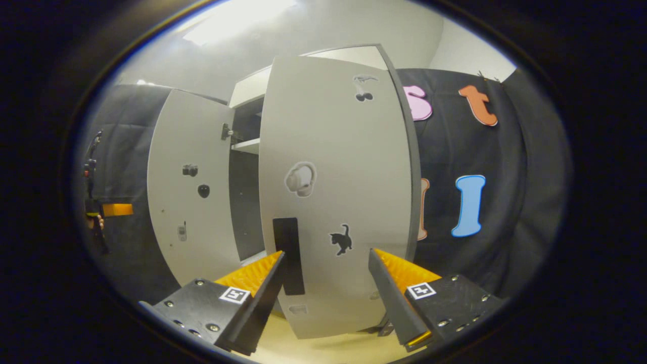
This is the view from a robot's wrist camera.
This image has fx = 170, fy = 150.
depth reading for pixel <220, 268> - 14 inches
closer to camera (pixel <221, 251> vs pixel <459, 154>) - pixel <221, 251>
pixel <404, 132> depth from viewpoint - 11 inches
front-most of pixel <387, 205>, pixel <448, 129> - pixel <387, 205>
